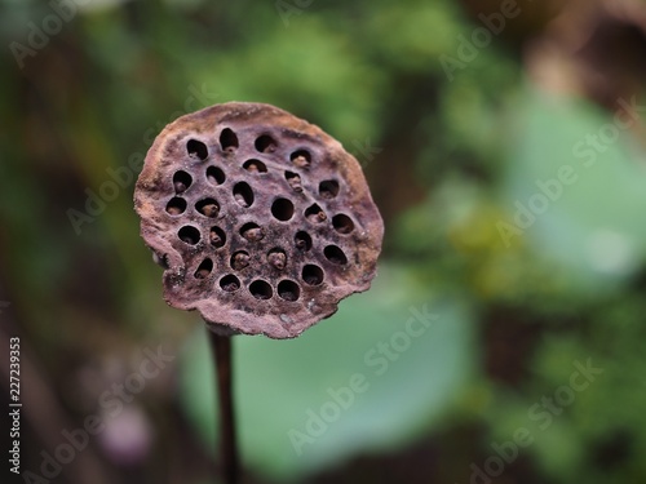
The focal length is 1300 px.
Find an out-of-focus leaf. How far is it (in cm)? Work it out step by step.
Pixel: (333, 369)
Edges: (194, 423), (470, 336)
Size in the image = sqrt((470 - 194)^2 + (423 - 336)^2) = 289 px
Physical size ≈ 28.0 cm
Distance = focal length * physical size / size in the image = 1300 * 28.0 / 289 = 126.0 cm
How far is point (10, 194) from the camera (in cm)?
136.7
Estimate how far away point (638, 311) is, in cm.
138.0
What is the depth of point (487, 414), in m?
1.349
